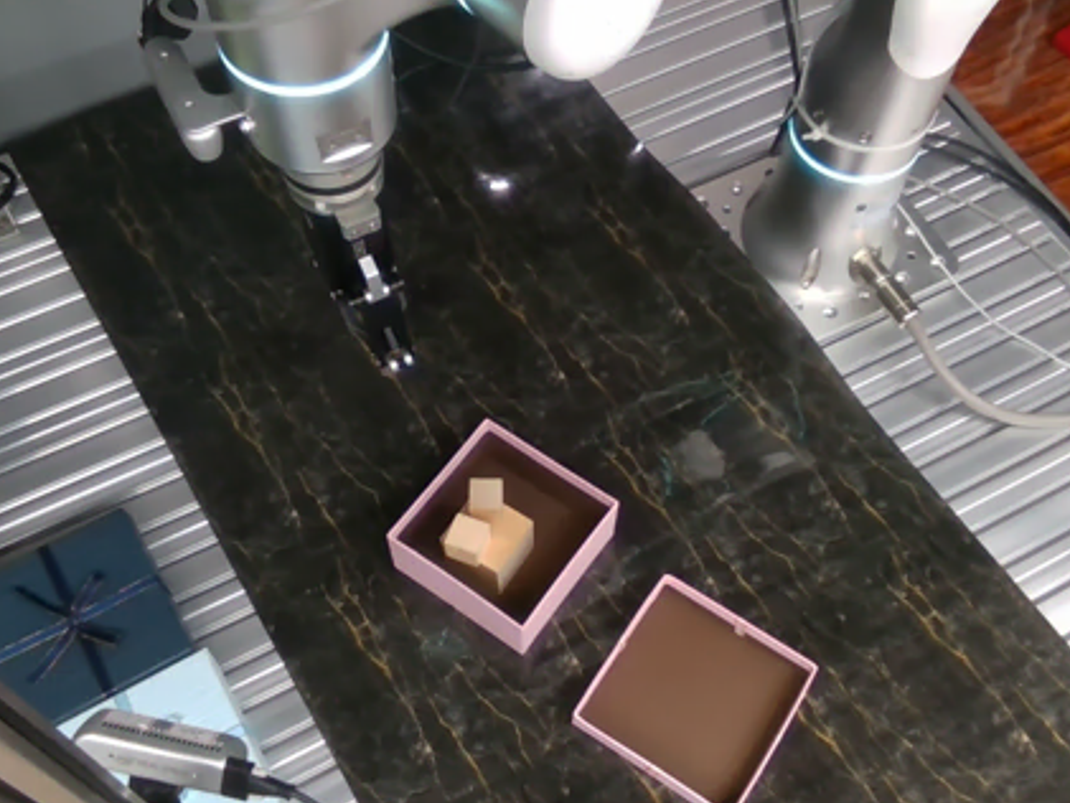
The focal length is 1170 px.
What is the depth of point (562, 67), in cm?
64.7
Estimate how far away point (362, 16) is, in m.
0.661
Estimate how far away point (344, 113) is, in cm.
70.5
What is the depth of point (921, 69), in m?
0.963
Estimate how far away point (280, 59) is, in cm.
65.9
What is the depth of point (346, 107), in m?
0.704
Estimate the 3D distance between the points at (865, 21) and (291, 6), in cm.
51.5
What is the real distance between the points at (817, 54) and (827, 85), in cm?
3.1
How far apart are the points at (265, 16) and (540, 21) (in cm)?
14.9
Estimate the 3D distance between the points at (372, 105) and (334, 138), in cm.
3.1
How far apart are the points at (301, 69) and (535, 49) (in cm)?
13.6
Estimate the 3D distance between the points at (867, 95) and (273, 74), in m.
0.542
